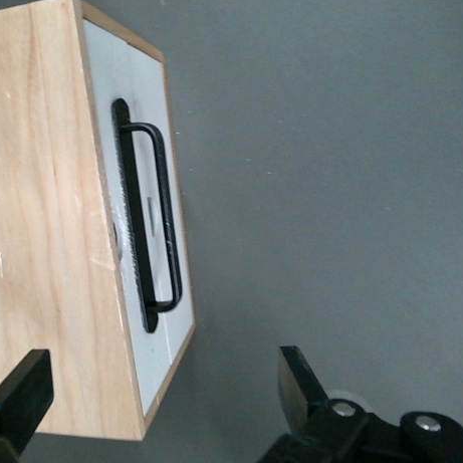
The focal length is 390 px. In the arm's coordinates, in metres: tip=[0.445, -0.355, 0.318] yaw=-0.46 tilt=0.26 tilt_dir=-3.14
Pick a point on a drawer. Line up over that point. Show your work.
Drawer: at (151, 217)
Going straight down, the gripper lands at: (244, 223)
Offset right in the picture ≈ -0.070 m
Offset up in the picture ≈ 0.032 m
Picture right, in the arm's axes = (cos(yaw), sin(yaw)) = (cos(-0.46), sin(-0.46)) = (0.896, -0.444)
Picture up, in the arm's axes = (-sin(yaw), cos(yaw)) = (0.444, 0.896)
Move = offset right × picture right + offset up × picture up = -0.070 × (0.896, -0.444) + 0.032 × (0.444, 0.896) = (-0.049, 0.060) m
New position = tip + move = (0.445, -0.355) + (-0.049, 0.060) = (0.396, -0.295) m
Length of the move = √((-0.049)² + 0.060²) = 0.077 m
Lined up before the move (within 0.02 m)? 0.077 ≥ 0.02, so no
